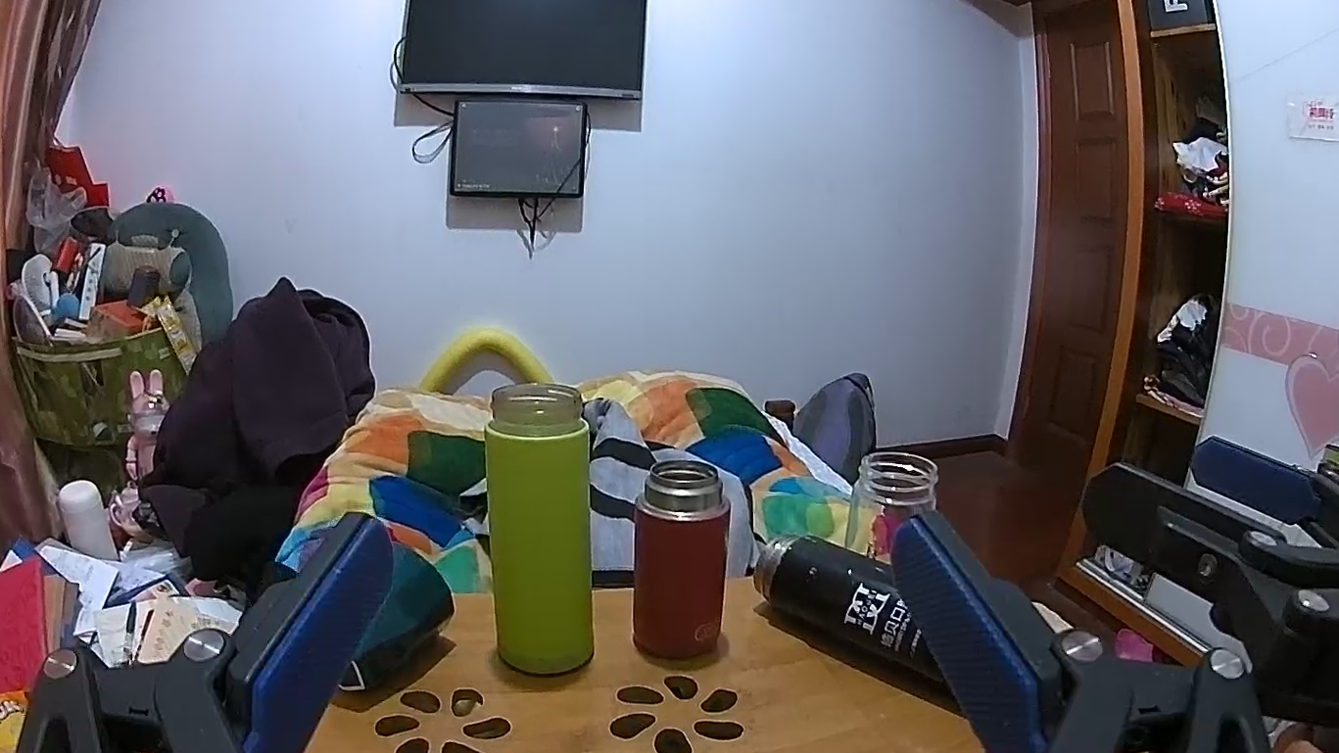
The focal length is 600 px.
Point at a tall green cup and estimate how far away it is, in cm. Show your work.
Location: (537, 436)
Endpoints: (489, 530), (589, 528)
Size in the image = sqrt((589 - 489)^2 + (530 - 528)^2) = 100 px
Physical size ≈ 5.9 cm
Distance from the camera = focal length * physical size / size in the image = 600 * 5.9 / 100 = 35.4 cm
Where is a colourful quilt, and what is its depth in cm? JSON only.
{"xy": [406, 462], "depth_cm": 84.1}
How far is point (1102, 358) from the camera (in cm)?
185.9
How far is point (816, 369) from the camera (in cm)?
214.0
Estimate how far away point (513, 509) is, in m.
0.327
